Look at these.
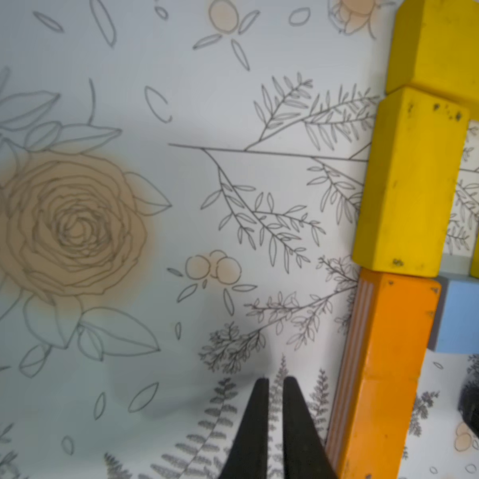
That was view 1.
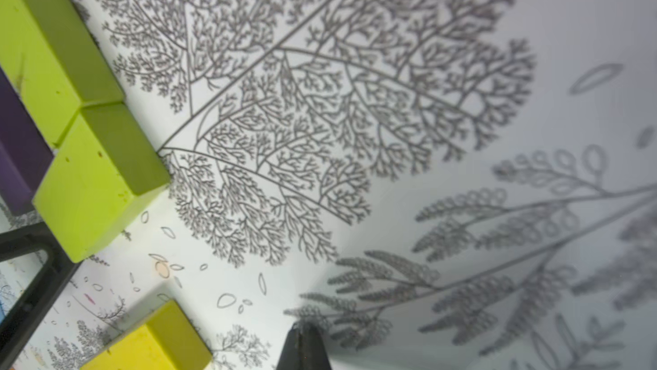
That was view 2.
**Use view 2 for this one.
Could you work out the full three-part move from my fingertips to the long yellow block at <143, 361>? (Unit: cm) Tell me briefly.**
Head 6.5 centimeters to the left, 3.2 centimeters down and 1.5 centimeters forward.

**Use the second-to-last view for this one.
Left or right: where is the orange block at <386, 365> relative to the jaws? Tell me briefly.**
Pretty sure it's right.

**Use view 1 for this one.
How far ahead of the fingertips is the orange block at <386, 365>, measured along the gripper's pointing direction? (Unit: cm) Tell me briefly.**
0.7 centimeters along the approach axis.

